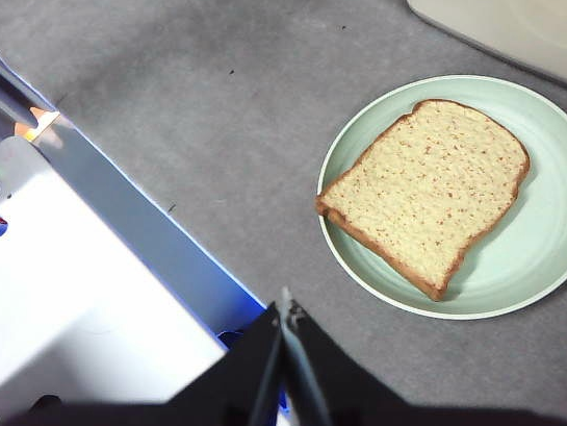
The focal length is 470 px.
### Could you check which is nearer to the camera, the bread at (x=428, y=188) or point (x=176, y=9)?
the bread at (x=428, y=188)

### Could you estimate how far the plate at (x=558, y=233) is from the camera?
33.2 centimetres

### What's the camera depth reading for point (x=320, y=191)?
36.9 centimetres

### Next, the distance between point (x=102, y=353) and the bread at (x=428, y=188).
30.0 centimetres

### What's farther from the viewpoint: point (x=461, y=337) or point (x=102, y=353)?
point (x=102, y=353)

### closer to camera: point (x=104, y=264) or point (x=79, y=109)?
point (x=104, y=264)

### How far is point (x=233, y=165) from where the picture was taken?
43.9 centimetres

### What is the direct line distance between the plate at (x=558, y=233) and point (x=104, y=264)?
37.5 centimetres

